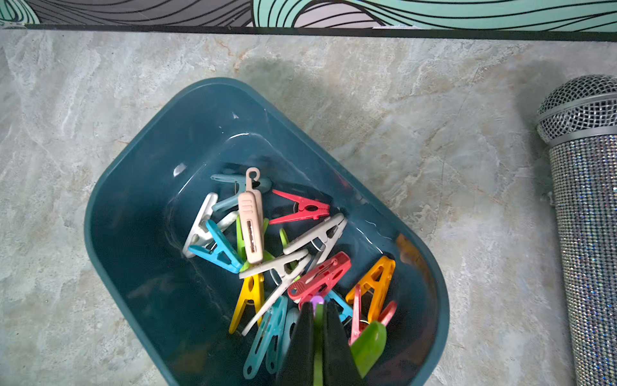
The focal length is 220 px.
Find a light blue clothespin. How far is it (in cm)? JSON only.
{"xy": [264, 347], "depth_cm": 16.8}
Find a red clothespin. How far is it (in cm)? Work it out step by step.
Location: (318, 282)
Endpoints: (293, 299), (350, 261)
Size in the image = sqrt((350 - 293)^2 + (299 - 261)^2) = 69 px
Real size ≈ 5.2 cm
Depth = focal length * real size / size in the image = 220 * 5.2 / 69 = 16.6 cm
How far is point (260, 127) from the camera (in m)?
0.206
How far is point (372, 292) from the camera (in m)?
0.175
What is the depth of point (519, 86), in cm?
20.7
